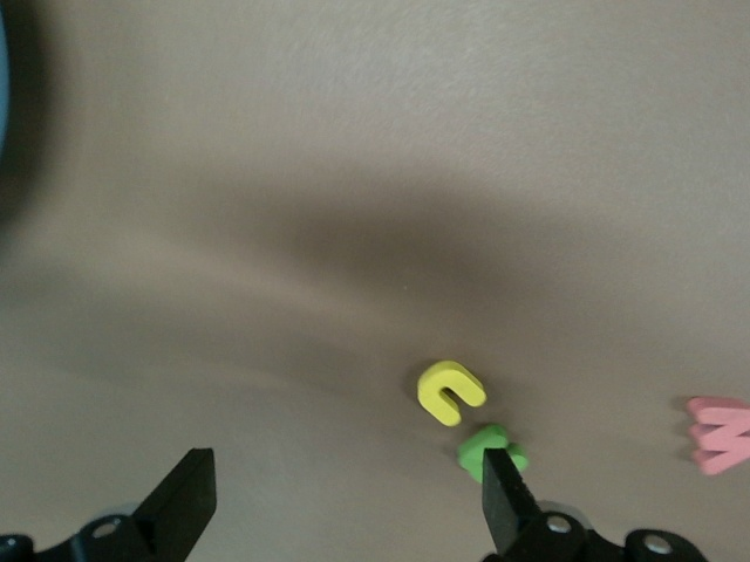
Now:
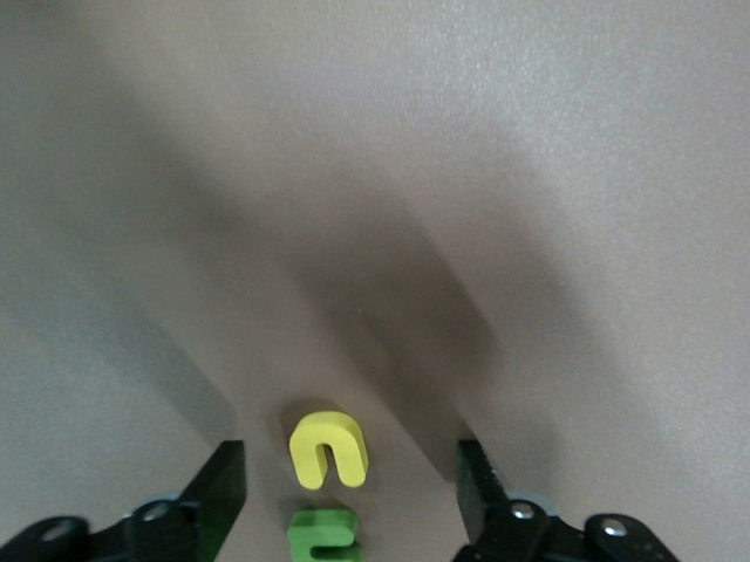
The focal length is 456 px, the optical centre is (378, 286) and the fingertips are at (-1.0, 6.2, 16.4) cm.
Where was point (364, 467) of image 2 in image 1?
[480, 387]
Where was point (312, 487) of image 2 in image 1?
[454, 423]
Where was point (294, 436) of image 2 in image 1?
[420, 395]
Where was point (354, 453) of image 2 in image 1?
[467, 382]
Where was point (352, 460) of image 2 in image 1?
[468, 388]
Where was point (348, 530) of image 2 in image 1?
[500, 436]
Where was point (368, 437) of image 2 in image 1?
[471, 366]
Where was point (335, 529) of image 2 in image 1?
[492, 440]
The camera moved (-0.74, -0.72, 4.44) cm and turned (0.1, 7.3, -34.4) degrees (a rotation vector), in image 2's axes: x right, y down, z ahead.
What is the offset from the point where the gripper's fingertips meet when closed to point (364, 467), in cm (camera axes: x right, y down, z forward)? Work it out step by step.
Match in image 1: (480, 387)
Lens distortion: small
With the camera's turn undone = (480, 387) rotated by (-0.1, -7.3, 34.4) degrees = (350, 409)
Disparity in y = 409 - 467 = -58 px
Pixels from centre = 409 - 286 = 123 px
Depth = (focal length * move down - pixels from centre * move ahead) / disparity = (456 * (-0.72) - 123 * 4.44) / (-58) = (-328.32 - 546.12) / (-58) = -874.44 / (-58) = 15.1 cm
Right of the camera = (x - centre x) * depth / focal length = (364 - 378) * 15.1 / 456 = -0.5 cm
Down from the camera = (y - centre y) * depth / focal length = (467 - 286) * 15.1 / 456 = 6.0 cm
From the fingertips = (right, down, depth) - fingertips = (-0.5, 6.0, 15.1) - (-1.0, 6.2, 16.4) = (0.5, -0.2, -1.3) cm
Is that point where the fingertips would close? yes
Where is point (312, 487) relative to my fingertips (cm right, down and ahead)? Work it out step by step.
Match in image 1: (454, 423)
Lens distortion: small
With the camera's turn undone = (454, 423) rotated by (-0.1, -7.3, 34.4) degrees = (308, 426)
Disparity in y = 426 - 487 = -61 px
Pixels from centre = 426 - 286 = 140 px
Depth = (focal length * move down - pixels from centre * move ahead) / disparity = (456 * (-0.72) - 140 * 4.44) / (-61) = (-328.32 - 621.6) / (-61) = -949.92 / (-61) = 15.6 cm
Right of the camera = (x - centre x) * depth / focal length = (312 - 378) * 15.6 / 456 = -2.3 cm
Down from the camera = (y - centre y) * depth / focal length = (487 - 286) * 15.6 / 456 = 6.9 cm
From the fingertips = (right, down, depth) - fingertips = (-2.3, 6.9, 15.6) - (-1.0, 6.2, 16.4) = (-1.3, 0.7, -0.8) cm
Is that point where the fingertips would close? yes
